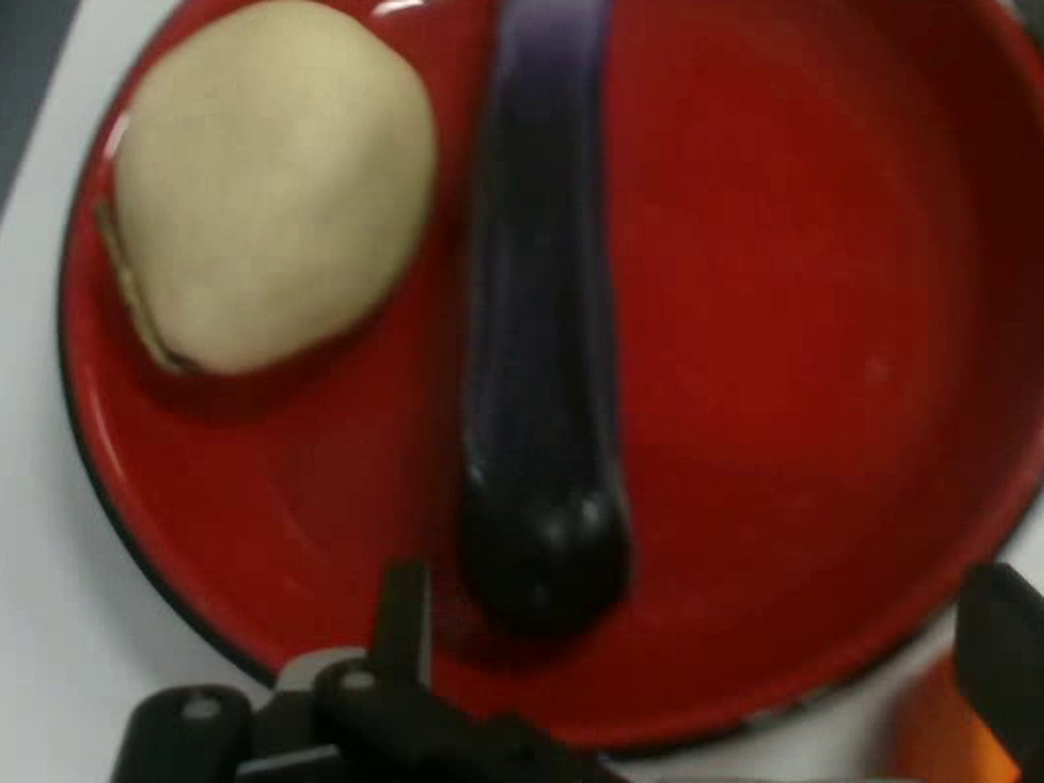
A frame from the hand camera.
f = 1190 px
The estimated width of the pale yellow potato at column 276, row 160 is 7.3cm.
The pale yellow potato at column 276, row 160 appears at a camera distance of 26.1cm.
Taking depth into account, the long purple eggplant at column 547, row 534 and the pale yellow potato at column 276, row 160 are 10.0cm apart.
